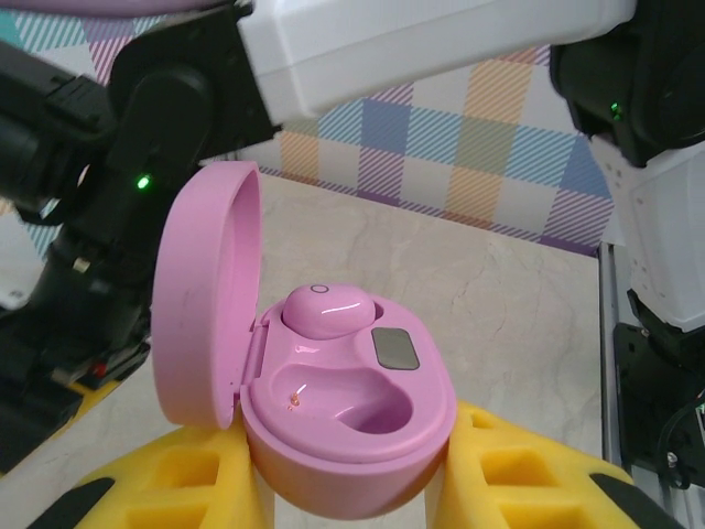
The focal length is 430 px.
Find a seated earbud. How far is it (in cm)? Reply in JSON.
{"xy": [327, 312], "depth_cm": 9.3}
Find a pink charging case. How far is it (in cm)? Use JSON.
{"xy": [332, 431], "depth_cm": 6.7}
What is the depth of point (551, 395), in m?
0.457
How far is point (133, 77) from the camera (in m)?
0.180
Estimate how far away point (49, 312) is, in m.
0.227
